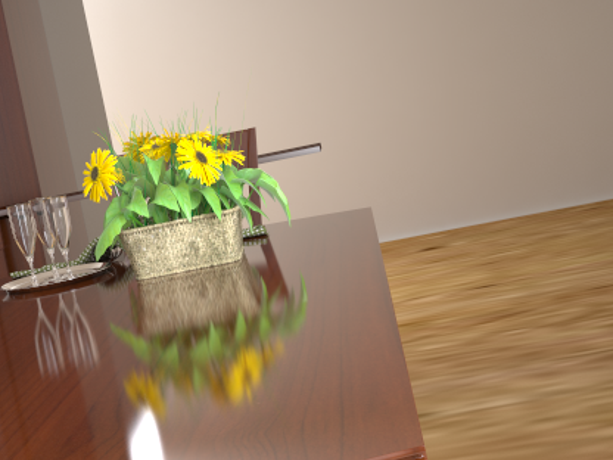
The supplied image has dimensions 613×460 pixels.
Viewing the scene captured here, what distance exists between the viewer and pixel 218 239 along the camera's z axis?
208 centimetres

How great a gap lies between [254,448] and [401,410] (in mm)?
120

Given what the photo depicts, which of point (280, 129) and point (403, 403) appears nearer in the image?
point (403, 403)

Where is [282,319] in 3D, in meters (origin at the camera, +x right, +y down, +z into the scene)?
(-0.03, 0.10, 1.52)

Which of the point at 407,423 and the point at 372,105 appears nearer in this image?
the point at 407,423

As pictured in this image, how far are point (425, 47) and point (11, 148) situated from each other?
12.2 ft

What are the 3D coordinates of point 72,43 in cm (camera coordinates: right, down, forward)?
(-97, -77, 530)

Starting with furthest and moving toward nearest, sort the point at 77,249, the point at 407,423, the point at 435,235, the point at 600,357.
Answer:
the point at 435,235 → the point at 77,249 → the point at 600,357 → the point at 407,423

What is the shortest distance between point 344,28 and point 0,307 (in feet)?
18.5

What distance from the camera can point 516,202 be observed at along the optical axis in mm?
7630

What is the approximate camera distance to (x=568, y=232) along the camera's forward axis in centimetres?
671

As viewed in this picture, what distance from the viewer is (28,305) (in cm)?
205

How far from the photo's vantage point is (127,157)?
7.22 feet

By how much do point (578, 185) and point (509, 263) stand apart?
163 centimetres

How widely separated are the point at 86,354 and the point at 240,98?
20.1 feet

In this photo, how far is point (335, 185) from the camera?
764 cm

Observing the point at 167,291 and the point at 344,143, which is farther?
the point at 344,143

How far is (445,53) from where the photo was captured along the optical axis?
7.53 meters

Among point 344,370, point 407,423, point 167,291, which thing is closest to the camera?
point 407,423

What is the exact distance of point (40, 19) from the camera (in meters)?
4.77

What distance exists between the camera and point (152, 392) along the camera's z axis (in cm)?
127

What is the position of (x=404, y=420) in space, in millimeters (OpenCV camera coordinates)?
(71, 141, 1012)

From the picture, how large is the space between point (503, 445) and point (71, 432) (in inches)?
96.8
